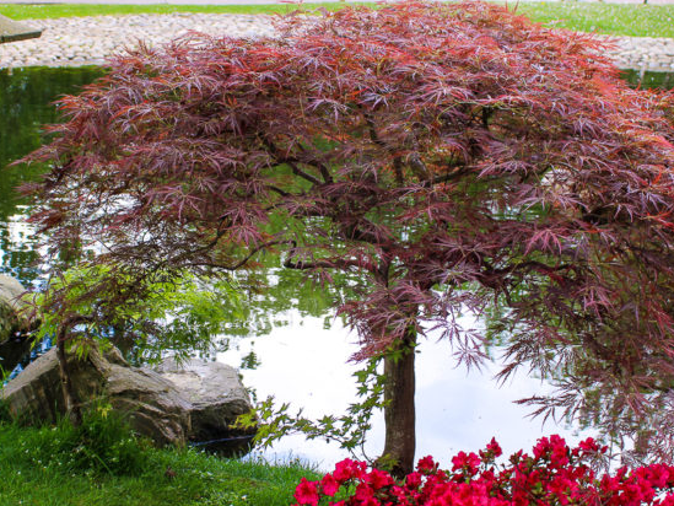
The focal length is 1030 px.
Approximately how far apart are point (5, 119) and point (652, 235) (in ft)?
41.3

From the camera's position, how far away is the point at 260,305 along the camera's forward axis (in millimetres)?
9208

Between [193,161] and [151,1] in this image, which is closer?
[193,161]

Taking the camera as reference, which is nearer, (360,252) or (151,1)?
(360,252)

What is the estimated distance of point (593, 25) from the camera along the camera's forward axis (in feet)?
76.6

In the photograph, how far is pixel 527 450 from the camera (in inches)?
269

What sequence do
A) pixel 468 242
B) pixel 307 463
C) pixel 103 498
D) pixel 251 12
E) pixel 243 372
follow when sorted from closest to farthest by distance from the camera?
pixel 468 242, pixel 103 498, pixel 307 463, pixel 243 372, pixel 251 12

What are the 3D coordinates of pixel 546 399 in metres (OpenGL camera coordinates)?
(0.76, -0.53, -3.82)

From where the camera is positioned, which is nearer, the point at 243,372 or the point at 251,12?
the point at 243,372

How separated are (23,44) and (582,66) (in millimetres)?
17804

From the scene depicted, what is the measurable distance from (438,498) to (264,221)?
1285mm

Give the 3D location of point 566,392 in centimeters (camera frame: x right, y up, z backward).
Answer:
(87, -53, -400)

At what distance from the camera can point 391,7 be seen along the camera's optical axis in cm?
502

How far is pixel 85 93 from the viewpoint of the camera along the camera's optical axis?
4871 millimetres

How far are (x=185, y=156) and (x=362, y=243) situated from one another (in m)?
0.84

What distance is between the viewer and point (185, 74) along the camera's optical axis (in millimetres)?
4245

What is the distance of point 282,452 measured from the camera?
21.5 feet

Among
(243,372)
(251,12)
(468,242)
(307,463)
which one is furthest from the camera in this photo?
(251,12)

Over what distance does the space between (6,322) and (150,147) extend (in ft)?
13.5

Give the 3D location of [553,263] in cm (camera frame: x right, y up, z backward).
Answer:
(88, -4, -431)

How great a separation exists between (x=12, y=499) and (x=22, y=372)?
51.8 inches

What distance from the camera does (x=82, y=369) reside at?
565 centimetres

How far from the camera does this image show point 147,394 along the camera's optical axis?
5.80m
